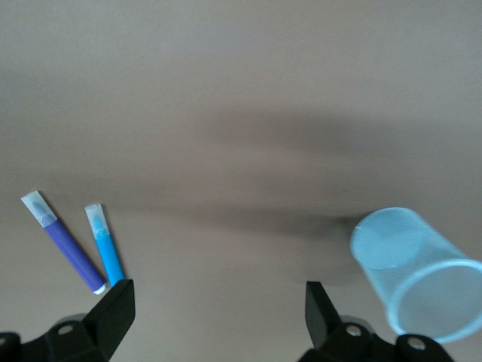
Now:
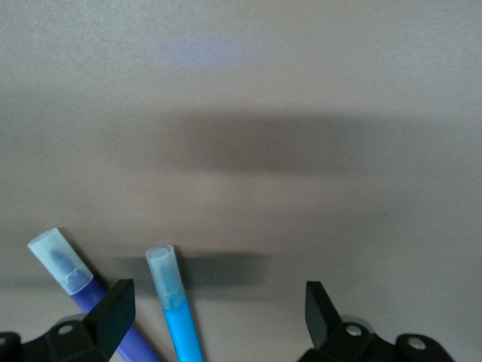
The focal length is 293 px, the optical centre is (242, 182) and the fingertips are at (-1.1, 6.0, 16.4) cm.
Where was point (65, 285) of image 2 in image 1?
[40, 221]
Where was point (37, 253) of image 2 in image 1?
[25, 203]
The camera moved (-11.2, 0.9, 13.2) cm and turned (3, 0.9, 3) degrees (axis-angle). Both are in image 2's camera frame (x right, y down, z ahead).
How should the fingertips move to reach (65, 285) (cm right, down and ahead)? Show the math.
Same point in image 1: (40, 221)
Lens distortion: small
Corrected for the turn = (40, 221) rotated by (-3, -0.9, -3) degrees = (34, 248)
Shift in y = 248 - 285 = -37 px
Pixels from centre = 248 - 182 = 66 px
Depth = (focal length · move down - pixels from centre · move ahead) / shift = (293 · 0.9 - 66 · 13.2) / (-37) = (263.7 - 871.2) / (-37) = -607.5 / (-37) = 16.4 cm
Right of the camera ≈ -10.1 cm
Down from the camera ≈ 5.9 cm
From the fingertips = (right, down, depth) - fingertips = (-10.1, 5.9, 16.4) - (-1.1, 6.0, 16.4) = (-9.0, -0.1, 0.0) cm
Is that point where the fingertips would close? no
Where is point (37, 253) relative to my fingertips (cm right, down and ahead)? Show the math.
Same point in image 1: (25, 203)
Lens distortion: small, but the parallax is too slight for a reliable depth
Depth ≈ 15.3 cm
Right of the camera ≈ -10.9 cm
Down from the camera ≈ 3.8 cm
From the fingertips = (right, down, depth) - fingertips = (-10.9, 3.8, 15.3) - (-1.1, 6.0, 16.4) = (-9.8, -2.2, -1.1) cm
Is that point where the fingertips would close? no
